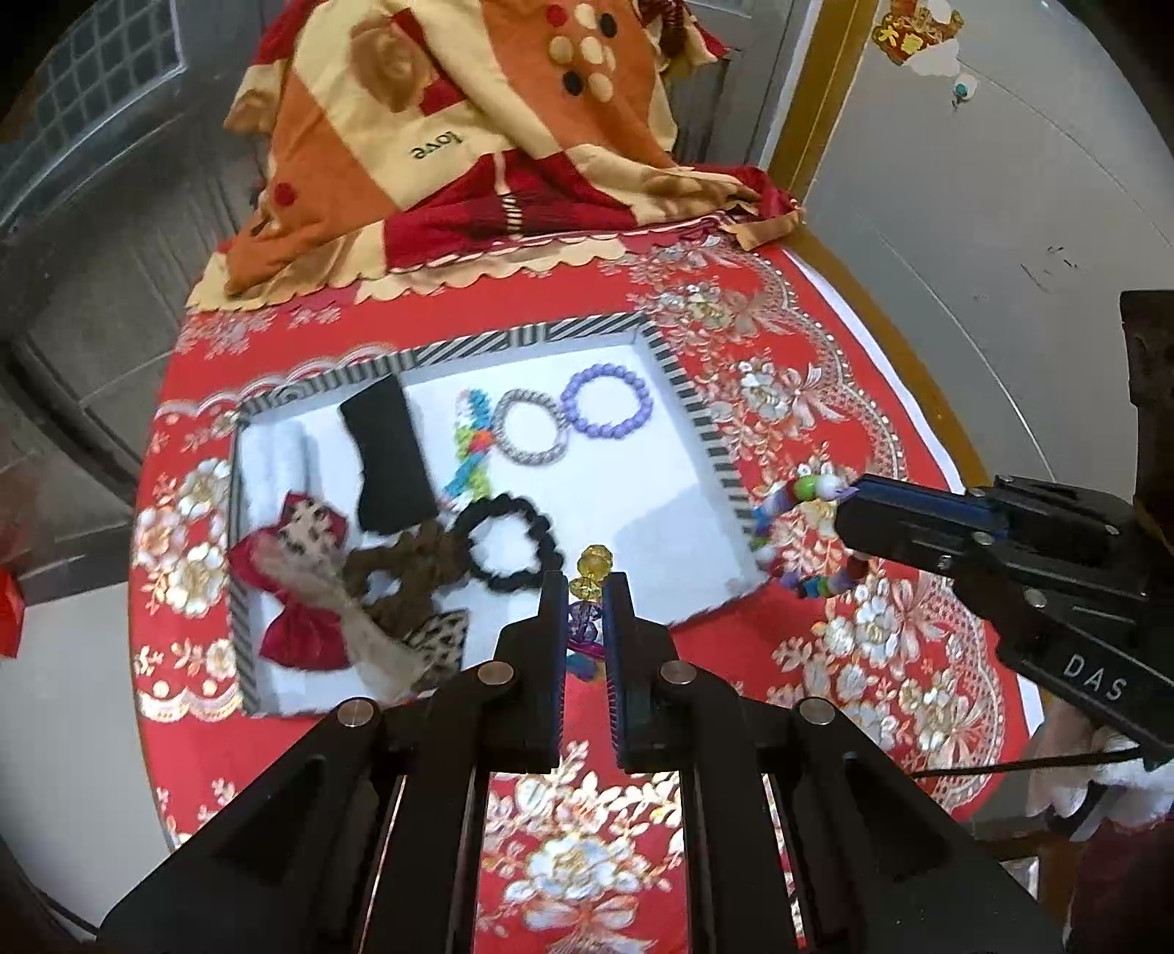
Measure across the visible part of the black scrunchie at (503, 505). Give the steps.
Actual span ≈ 6.3 cm
Edges: (485, 498), (531, 589)
Apparent span = √((531 − 485)² + (589 − 498)²) = 102 px
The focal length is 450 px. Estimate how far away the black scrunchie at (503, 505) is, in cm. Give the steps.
Distance = focal length × actual span ÷ apparent span = 450 × 6.3 ÷ 102 = 27.8 cm
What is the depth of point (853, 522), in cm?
11.9
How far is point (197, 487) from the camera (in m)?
0.270
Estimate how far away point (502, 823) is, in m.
0.202
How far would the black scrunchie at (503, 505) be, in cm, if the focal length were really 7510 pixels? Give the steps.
Distance = focal length × actual span ÷ apparent span = 7510 × 6.3 ÷ 102 = 463.9 cm
